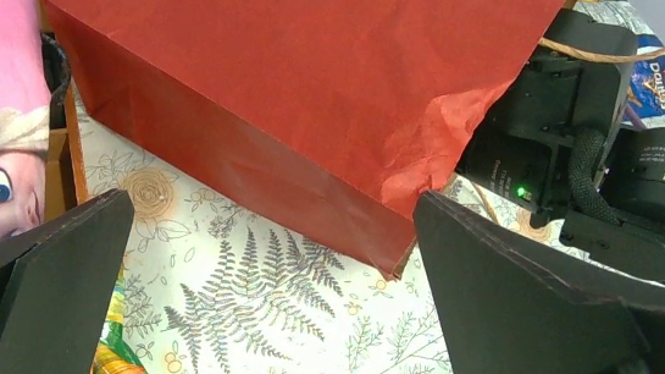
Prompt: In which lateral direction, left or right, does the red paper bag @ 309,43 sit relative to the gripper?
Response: right

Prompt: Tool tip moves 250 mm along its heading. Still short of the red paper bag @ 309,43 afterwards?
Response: no

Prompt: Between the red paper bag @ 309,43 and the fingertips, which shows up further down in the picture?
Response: the fingertips

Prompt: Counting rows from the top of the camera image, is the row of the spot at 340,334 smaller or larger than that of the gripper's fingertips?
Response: larger

